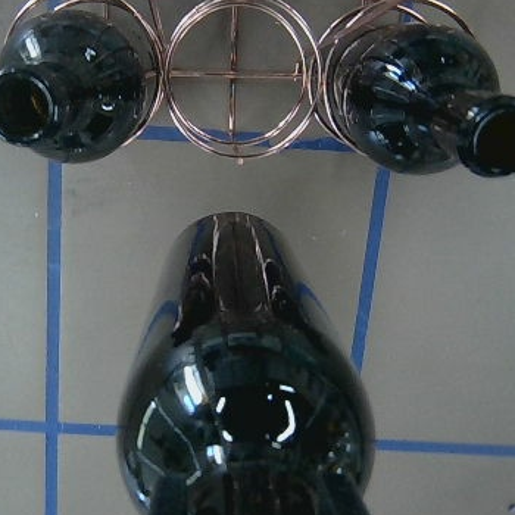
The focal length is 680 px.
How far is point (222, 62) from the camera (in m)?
0.471
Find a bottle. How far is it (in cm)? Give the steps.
Position in the image: (418, 102)
Opposite edges: (430, 170), (436, 26)
Size in pixels = √((436 - 430)² + (170 - 26)²) = 144 px
Physical size ≈ 6.7 cm
Depth = focal length · physical size / size in pixels = 680 · 6.7 / 144 = 31.6 cm
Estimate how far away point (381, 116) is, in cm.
32.2
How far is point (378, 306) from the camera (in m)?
0.523
